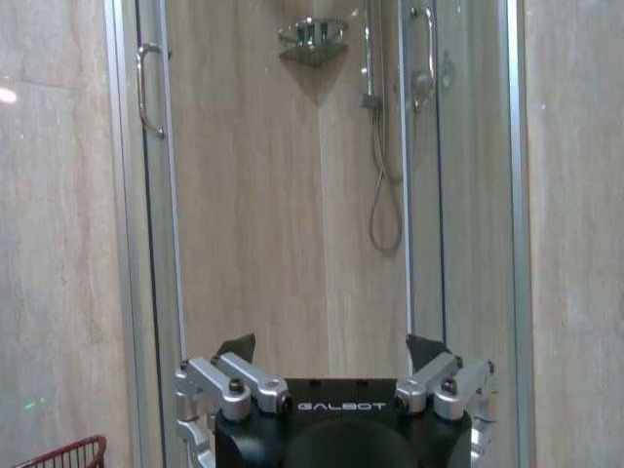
**Question:** How far does the surface at (240, 250) sit from the shower seen at (331, 347)?
**Answer:** 57 cm.

**Question:** Tell me the distance from the camera to the shower seen at (331, 347).
**Answer:** 153 cm.

**Question:** What's the z-distance of the surface at (204, 122) from the camera?
**Answer:** 121 cm.

**Question:** Need depth of the surface at (300, 334) from the camera.
**Answer:** 149 cm.

**Question:** The surface at (230, 135) from the surface at (300, 334), distance?
**Answer:** 74 cm.

